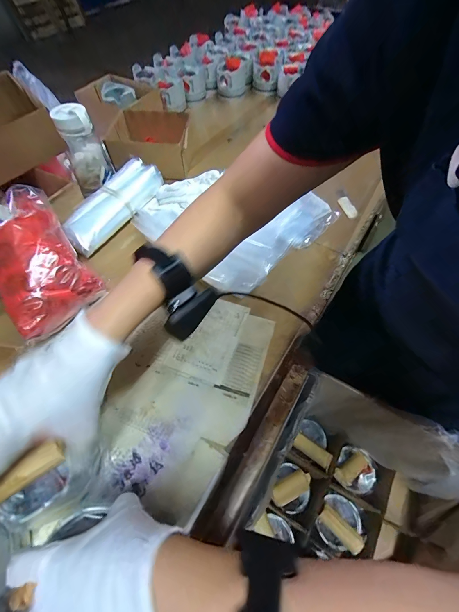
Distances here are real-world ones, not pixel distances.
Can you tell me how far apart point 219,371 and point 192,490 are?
0.528 ft

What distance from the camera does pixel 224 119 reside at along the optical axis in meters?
0.916

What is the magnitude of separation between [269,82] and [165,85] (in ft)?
1.149

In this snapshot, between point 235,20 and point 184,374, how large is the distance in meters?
1.563

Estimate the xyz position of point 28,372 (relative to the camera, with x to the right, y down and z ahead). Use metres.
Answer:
(-0.175, 0.058, 0.238)

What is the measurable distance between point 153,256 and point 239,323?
0.233 m

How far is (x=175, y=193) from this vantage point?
606 mm

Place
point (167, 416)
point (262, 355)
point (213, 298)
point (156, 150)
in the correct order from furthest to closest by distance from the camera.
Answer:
point (156, 150) → point (262, 355) → point (167, 416) → point (213, 298)

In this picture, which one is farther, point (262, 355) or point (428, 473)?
point (428, 473)

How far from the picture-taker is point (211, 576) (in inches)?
6.88

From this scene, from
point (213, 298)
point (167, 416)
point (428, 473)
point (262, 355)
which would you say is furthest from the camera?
point (428, 473)

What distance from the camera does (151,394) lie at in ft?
1.363

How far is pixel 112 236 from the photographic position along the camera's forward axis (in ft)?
1.937

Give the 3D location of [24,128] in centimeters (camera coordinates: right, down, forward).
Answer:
(-38.7, -33.6, 51.7)

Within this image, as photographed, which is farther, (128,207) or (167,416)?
(128,207)

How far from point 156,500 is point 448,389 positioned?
449 millimetres

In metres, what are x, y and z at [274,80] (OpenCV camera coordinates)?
(0.149, -0.747, 0.908)

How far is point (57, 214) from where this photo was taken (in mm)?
541

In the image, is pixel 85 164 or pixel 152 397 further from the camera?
pixel 85 164

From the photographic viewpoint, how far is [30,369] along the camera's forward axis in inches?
9.44

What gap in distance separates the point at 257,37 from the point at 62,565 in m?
1.548

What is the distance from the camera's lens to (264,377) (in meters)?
0.427

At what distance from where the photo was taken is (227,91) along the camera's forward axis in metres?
0.932
